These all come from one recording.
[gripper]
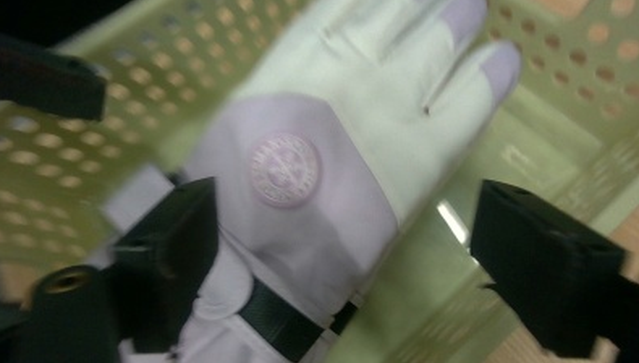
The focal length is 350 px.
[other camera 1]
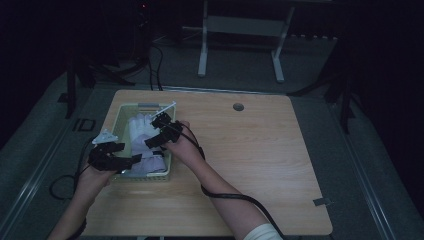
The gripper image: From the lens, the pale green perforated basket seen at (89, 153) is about 20.6cm away.
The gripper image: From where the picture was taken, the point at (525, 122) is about 21.2cm away.
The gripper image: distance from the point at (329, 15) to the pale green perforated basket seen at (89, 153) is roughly 16.0cm
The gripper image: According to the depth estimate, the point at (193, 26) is 19.7cm from the camera.
